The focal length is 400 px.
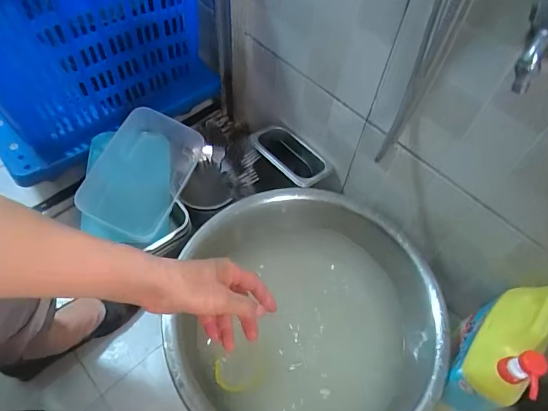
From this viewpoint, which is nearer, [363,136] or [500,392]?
[500,392]

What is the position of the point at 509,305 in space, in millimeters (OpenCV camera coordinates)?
(366, 155, 631)

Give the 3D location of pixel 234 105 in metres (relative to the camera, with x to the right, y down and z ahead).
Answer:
(-0.105, -0.270, 1.075)

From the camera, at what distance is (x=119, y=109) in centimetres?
78.7

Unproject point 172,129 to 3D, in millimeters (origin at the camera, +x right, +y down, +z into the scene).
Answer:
(-197, -147, 773)

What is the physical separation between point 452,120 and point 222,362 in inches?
21.08

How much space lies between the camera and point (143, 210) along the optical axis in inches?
30.85

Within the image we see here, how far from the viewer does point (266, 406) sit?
0.646 m

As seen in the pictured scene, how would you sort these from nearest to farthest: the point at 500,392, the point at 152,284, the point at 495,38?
the point at 152,284, the point at 495,38, the point at 500,392

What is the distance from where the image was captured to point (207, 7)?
848mm

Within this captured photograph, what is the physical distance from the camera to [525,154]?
1.732 feet

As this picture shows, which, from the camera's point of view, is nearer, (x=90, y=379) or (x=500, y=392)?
(x=500, y=392)

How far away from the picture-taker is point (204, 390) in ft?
2.226

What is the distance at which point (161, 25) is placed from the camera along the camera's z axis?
72.5cm

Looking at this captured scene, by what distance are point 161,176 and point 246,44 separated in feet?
1.099

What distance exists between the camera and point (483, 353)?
593 millimetres

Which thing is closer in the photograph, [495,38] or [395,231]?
[495,38]

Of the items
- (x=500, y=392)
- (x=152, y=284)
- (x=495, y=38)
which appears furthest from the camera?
(x=500, y=392)

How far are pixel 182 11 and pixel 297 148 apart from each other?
35.9cm

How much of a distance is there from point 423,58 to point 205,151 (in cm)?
46.1

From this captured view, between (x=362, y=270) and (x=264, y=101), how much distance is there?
1.619 feet

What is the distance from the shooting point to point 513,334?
574mm

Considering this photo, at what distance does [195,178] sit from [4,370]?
46.2cm
